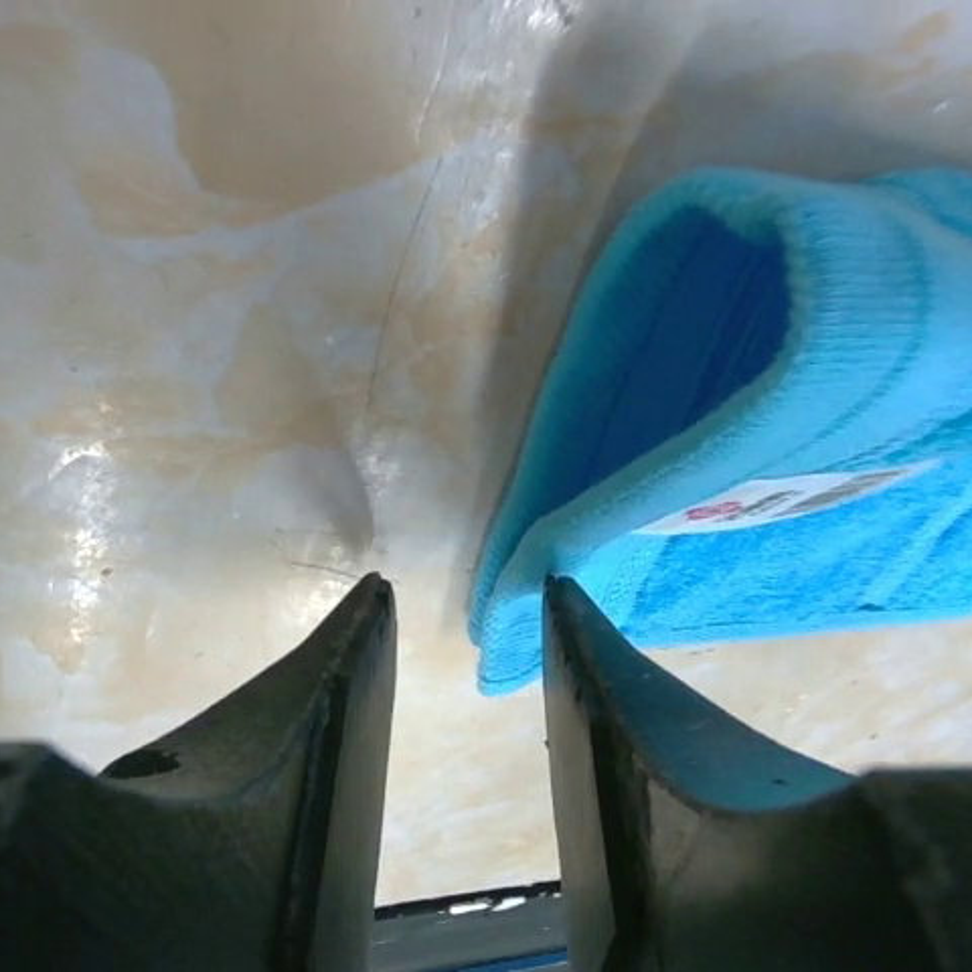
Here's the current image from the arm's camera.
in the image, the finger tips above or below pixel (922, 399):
below
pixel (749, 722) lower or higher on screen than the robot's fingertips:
lower
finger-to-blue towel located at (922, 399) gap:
3.0 inches
